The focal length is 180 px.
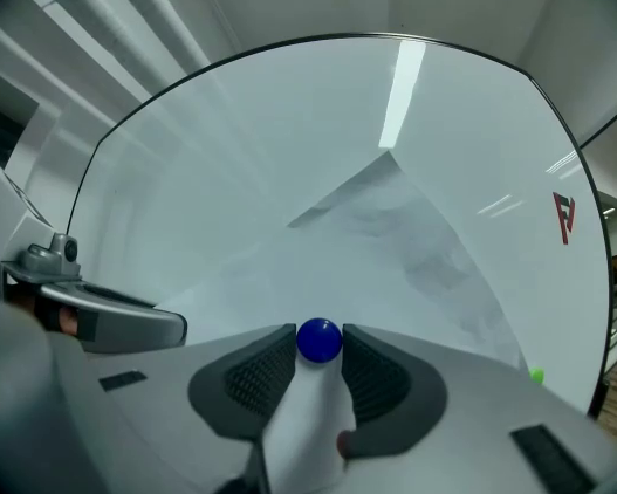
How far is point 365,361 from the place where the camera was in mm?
77

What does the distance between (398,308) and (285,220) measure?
101mm

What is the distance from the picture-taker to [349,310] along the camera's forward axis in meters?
0.112

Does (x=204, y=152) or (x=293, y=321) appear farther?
(x=204, y=152)

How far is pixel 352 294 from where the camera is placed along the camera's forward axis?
0.113 metres

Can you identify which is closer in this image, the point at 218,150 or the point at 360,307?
the point at 360,307

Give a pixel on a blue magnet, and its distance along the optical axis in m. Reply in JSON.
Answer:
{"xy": [320, 341], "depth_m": 0.109}

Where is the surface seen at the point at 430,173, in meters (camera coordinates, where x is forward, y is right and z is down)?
(0.116, 0.097, -0.057)

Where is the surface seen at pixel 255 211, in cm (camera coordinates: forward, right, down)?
(13.8, -4.3, -2.8)

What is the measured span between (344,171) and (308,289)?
0.093m

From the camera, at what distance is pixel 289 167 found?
139 mm

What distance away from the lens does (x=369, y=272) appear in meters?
0.114

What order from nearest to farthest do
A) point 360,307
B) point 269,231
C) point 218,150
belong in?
point 360,307 → point 269,231 → point 218,150

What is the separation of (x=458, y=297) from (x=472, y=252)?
0.035m

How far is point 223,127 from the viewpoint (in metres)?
0.168

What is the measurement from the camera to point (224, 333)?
0.125 m

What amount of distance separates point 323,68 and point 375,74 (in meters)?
0.066

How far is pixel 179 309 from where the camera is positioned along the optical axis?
0.136m
